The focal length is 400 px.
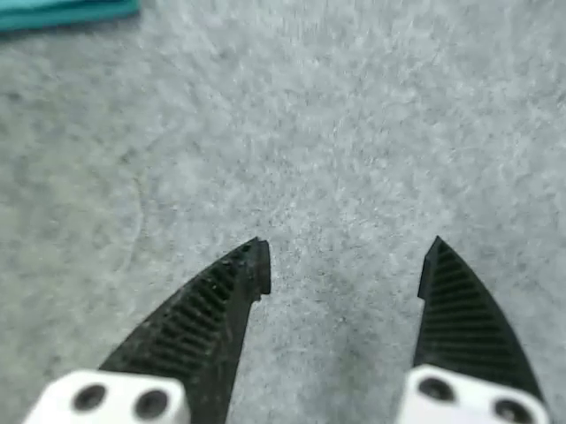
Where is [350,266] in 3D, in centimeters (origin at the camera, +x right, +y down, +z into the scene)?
(3.3, 2.7, 18.0)

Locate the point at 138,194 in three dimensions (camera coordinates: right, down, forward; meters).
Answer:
(-0.059, -0.005, 0.172)

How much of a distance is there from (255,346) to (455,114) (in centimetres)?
14.0

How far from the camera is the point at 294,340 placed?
0.576 ft

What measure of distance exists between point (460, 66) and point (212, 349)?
6.84 inches

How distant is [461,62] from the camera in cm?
19.0

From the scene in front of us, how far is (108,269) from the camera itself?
16.9cm

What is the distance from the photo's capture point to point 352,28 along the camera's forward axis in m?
0.19

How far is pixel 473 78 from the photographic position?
0.19 metres

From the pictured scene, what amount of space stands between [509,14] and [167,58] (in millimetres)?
166

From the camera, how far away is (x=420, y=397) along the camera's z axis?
0.241ft

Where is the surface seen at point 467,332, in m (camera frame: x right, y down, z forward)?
(0.043, 0.028, 0.090)

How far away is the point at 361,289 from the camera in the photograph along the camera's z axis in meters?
0.18

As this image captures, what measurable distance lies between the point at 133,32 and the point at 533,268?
212mm

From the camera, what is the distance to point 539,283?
18.9 cm

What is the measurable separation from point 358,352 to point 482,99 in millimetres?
131

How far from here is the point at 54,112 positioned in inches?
6.71

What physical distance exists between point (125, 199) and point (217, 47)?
78 millimetres
